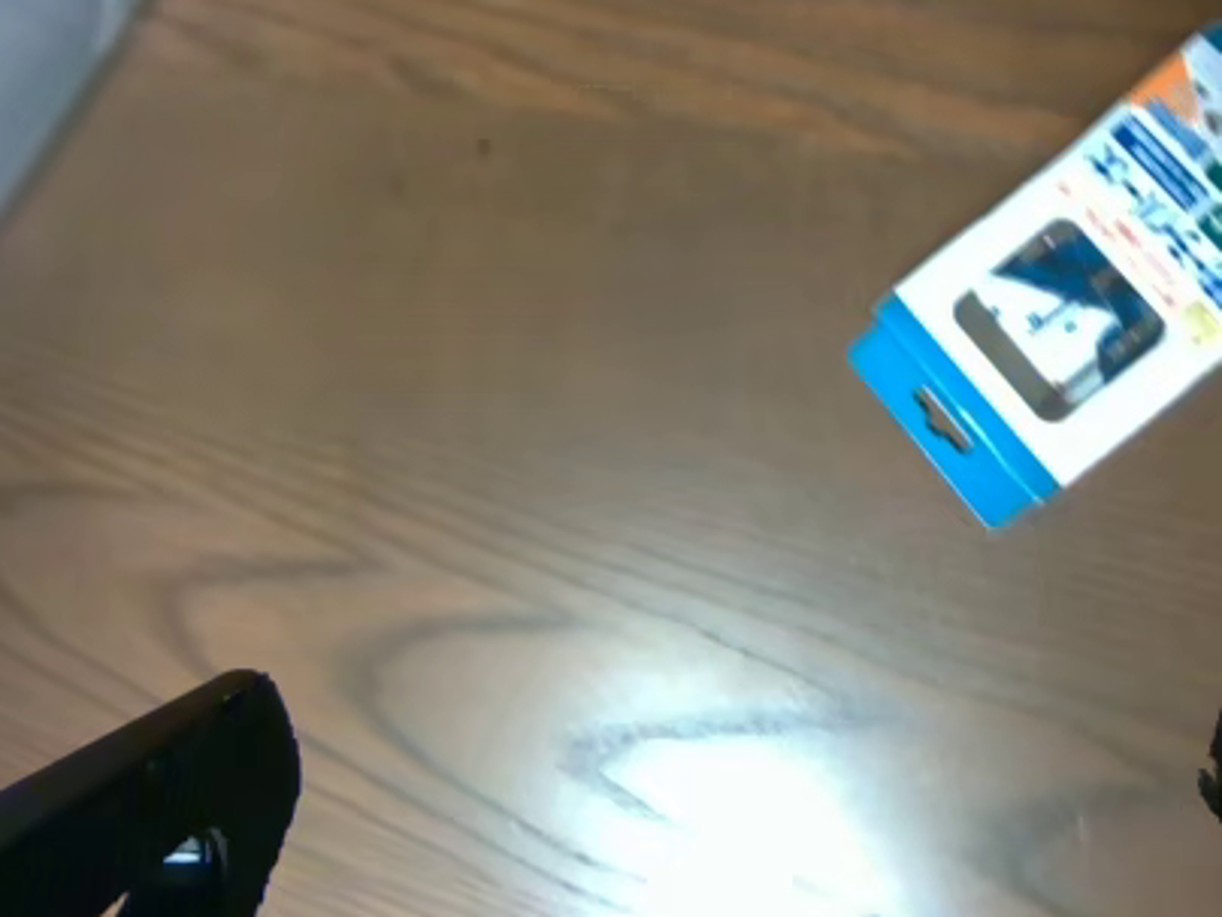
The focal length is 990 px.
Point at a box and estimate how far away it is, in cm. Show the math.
Location: (1211, 201)
Opposite edges: (1038, 174), (1205, 374)
Apparent size = sqrt((1205 - 1038)^2 + (374 - 174)^2) = 261 px
Actual size: about 7.5 cm
Depth = focal length * actual size / apparent size = 990 * 7.5 / 261 = 28.4 cm
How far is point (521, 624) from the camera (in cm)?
35.2
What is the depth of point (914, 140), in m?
0.325
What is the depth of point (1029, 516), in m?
0.308
